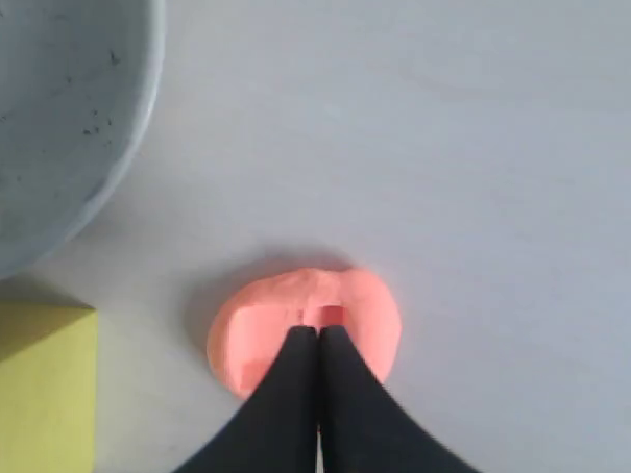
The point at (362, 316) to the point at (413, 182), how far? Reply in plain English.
The distance separating the point at (362, 316) and the point at (413, 182) is roughly 4.7 centimetres.
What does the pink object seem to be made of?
Soft-looking plastic or rubber
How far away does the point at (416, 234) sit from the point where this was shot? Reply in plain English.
In camera coordinates, the point at (416, 234) has a depth of 17.1 centimetres.
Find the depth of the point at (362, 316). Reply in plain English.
Measured from the camera, the point at (362, 316) is 16.3 centimetres away.
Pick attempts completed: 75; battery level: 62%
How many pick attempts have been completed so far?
75 pick attempts
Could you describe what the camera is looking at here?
The camera looks down at a pale, greyish surface with a rounded pink object on it, just beyond the dark gripper tips. Part of a grey, round-rimmed dish or bowl with dark specks shows at the upper left, and a yellow block-like object sits at the lower left. The right side of the surface is empty.
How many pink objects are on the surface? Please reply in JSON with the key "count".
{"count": 1}
